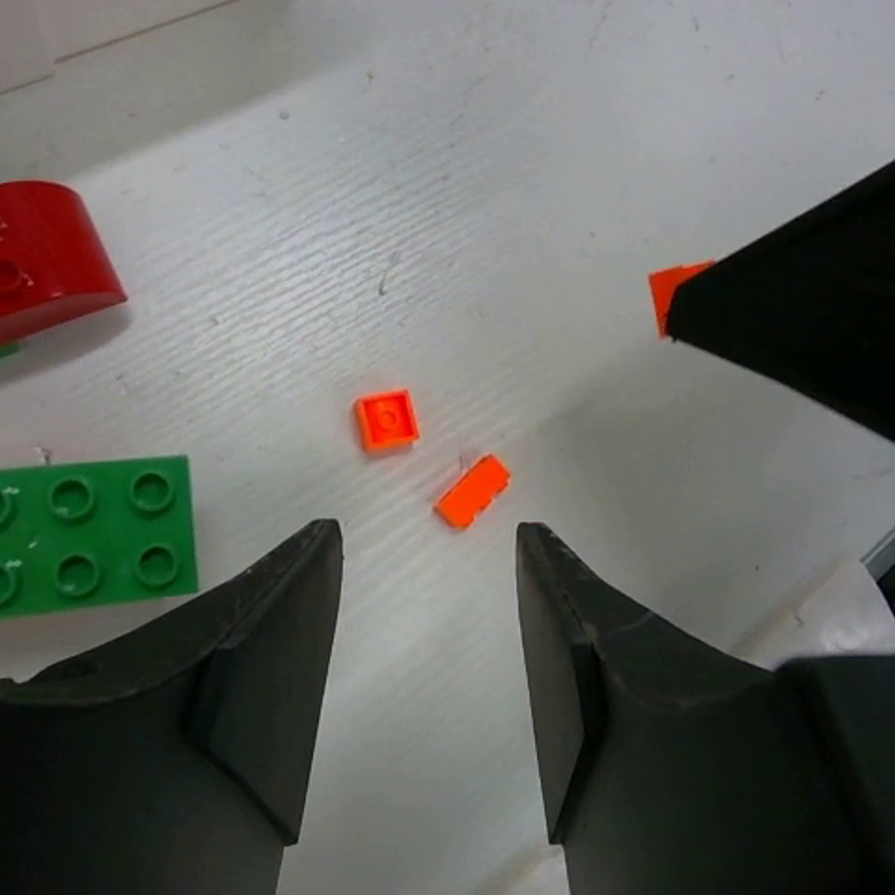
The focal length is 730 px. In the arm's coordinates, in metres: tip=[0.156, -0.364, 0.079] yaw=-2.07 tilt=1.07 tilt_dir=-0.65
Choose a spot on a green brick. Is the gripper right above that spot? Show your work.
Green brick: at (38, 539)
Spot straight below the gripper: (380, 551)
Offset right in the picture ≈ -0.081 m
Offset up in the picture ≈ 0.000 m
Picture right, in the arm's axes = (cos(yaw), sin(yaw)) = (cos(-2.07), sin(-2.07)) = (-0.479, -0.878)
Picture up, in the arm's axes = (-sin(yaw), cos(yaw)) = (0.878, -0.479)
Move = offset right × picture right + offset up × picture up = -0.081 × (-0.479, -0.878) + 0.000 × (0.878, -0.479) = (0.039, 0.071) m
Target = tip + move = (0.156, -0.364) + (0.039, 0.071) = (0.195, -0.293) m
Distance to move = √(0.039² + 0.071²) = 0.081 m
Lined up (within 0.02 m)? 0.081 ≥ 0.02, so no
